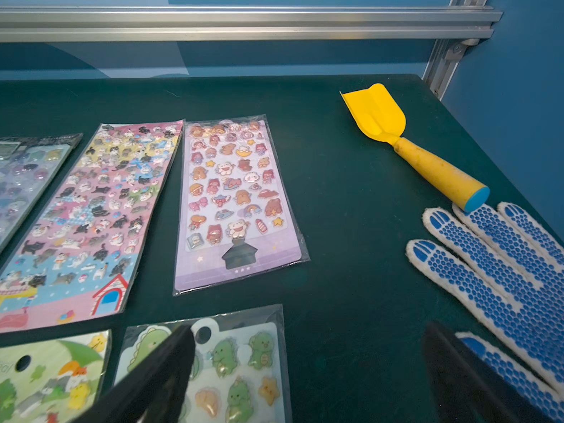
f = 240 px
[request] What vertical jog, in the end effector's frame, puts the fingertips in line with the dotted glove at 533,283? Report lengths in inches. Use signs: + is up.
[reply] -2.0
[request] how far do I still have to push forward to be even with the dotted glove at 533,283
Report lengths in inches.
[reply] 3.4
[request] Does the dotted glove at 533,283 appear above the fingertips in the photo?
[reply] yes
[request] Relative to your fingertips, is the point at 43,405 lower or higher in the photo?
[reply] lower
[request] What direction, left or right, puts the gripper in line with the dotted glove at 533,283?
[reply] right
